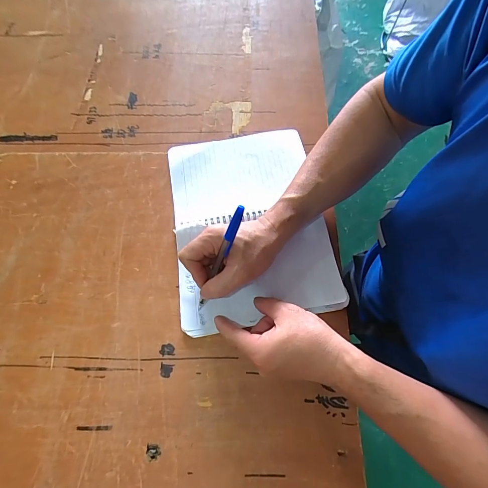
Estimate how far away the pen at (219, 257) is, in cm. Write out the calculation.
Opposite edges: (242, 205), (200, 308)
Real size parallel to the image plane: about 12.5 cm
Apparent size = sqrt((242 - 200)^2 + (308 - 205)^2) = 111 px
Focal length: about 290 px
Distance from the camera = focal length * real size / apparent size = 290 * 12.5 / 111 = 32.7 cm
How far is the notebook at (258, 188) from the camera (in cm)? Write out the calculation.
Opposite edges: (213, 140), (250, 327)
Real size parallel to the image plane: about 26.4 cm
Apparent size = sqrt((250 - 213)^2 + (327 - 140)^2) = 191 px
Distance from the camera = focal length * real size / apparent size = 290 * 26.4 / 191 = 40.1 cm
